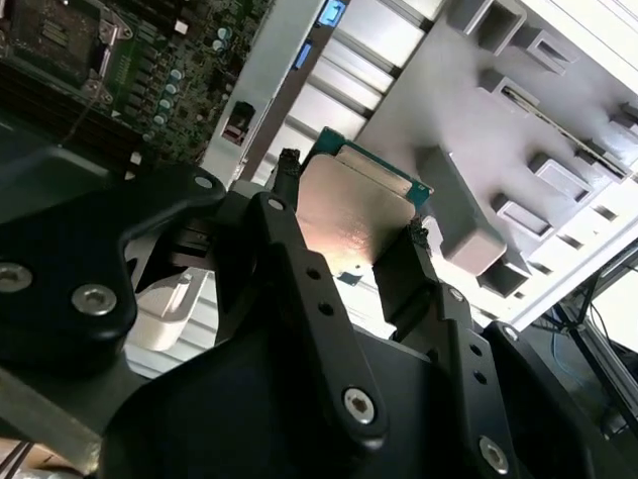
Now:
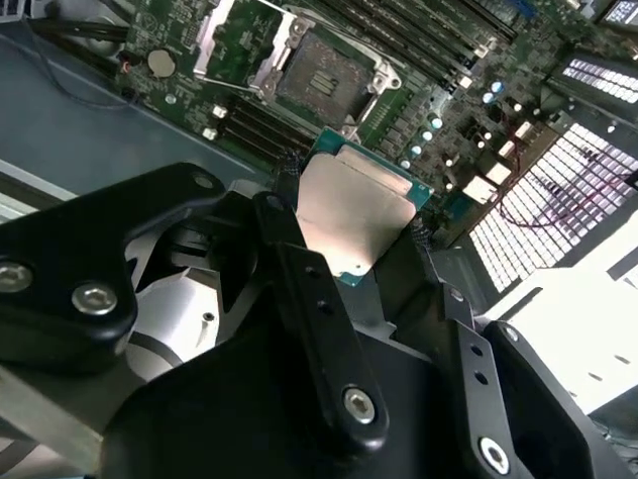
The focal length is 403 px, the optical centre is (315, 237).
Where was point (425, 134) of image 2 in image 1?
[168, 87]
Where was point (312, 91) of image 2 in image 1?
[46, 42]
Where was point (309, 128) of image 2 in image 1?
[57, 83]
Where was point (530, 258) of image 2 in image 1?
hidden
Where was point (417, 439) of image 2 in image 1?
on the gripper
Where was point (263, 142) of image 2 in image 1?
[17, 99]
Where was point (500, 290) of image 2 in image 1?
hidden
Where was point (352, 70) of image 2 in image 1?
[78, 19]
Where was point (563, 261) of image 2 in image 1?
hidden
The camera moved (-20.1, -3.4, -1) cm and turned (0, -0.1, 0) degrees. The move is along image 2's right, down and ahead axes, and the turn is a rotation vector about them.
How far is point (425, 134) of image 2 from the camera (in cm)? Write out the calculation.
In image 1: (168, 87)
Lens distortion: small
Corrected for the turn = (168, 87) rotated by (0, 0.1, 0) degrees = (169, 87)
Disparity in x = 169 - 425 = -256 px
Pixels from centre = 169 - 315 = -146 px
Depth = (focal length × move right - pixels from centre × move ahead) / disparity = (403 × (-20.1) - (-146) × (-1)) / (-256) = (-8100.3 - 146) / (-256) = -8246.3 / (-256) = 32.2 cm
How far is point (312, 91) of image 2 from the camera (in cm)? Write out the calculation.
In image 1: (46, 42)
Lens distortion: small
Corrected for the turn = (46, 42) rotated by (0, 0.1, 0) degrees = (47, 42)
Disparity in x = 47 - 312 = -265 px
Pixels from centre = 47 - 315 = -268 px
Depth = (focal length × move right - pixels from centre × move ahead) / disparity = (403 × (-20.1) - (-268) × (-1)) / (-265) = (-8100.3 - 268) / (-265) = -8368.3 / (-265) = 31.6 cm
